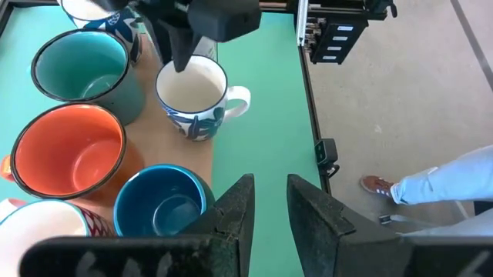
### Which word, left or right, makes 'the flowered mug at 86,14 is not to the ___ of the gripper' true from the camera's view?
Right.

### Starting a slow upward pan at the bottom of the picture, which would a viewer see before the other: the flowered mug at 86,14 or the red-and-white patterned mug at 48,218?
The red-and-white patterned mug.

